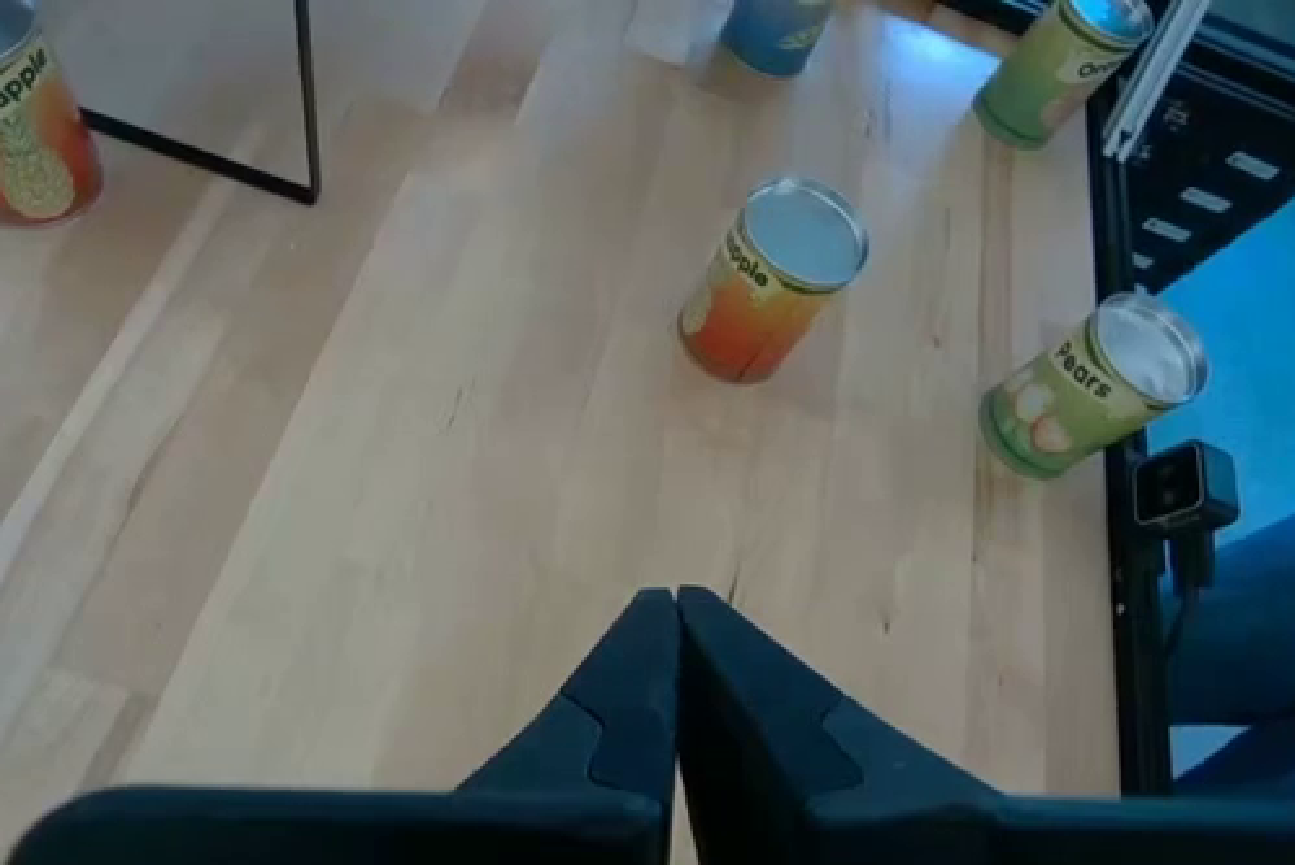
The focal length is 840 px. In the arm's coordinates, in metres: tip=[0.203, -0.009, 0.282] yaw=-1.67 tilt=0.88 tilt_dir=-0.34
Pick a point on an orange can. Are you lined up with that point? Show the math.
Orange can: at (792, 255)
Spot straight below the gripper: (429, 833)
Error right in the picture: about 0.140 m
Error up in the picture: about 0.252 m
Picture right, in the arm's axes = (cos(yaw), sin(yaw)) = (cos(-1.67), sin(-1.67)) = (-0.099, -0.995)
Picture up, in the arm's axes = (-sin(yaw), cos(yaw)) = (0.995, -0.099)
Move = error right * picture right + error up * picture up = 0.140 * (-0.099, -0.995) + 0.252 * (0.995, -0.099) = (0.237, -0.164) m
Goal = tip + move = (0.203, -0.009) + (0.237, -0.164) = (0.440, -0.173) m
Length of the move = sqrt(0.237^2 + (-0.164)^2) = 0.288 m
Lined up (within 0.02 m)? 0.288 >= 0.02, so no
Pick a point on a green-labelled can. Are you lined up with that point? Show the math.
Green-labelled can: at (1127, 367)
Spot straight below the gripper: (429, 833)
Error right in the picture: about 0.325 m
Error up in the picture: about 0.219 m
Picture right, in the arm's axes = (cos(yaw), sin(yaw)) = (cos(-1.67), sin(-1.67)) = (-0.099, -0.995)
Picture up, in the arm's axes = (-sin(yaw), cos(yaw)) = (0.995, -0.099)
Move = error right * picture right + error up * picture up = 0.325 * (-0.099, -0.995) + 0.219 * (0.995, -0.099) = (0.186, -0.345) m
Goal = tip + move = (0.203, -0.009) + (0.186, -0.345) = (0.389, -0.354) m
Length of the move = sqrt(0.186^2 + (-0.345)^2) = 0.392 m
Lined up (within 0.02 m)? 0.392 >= 0.02, so no
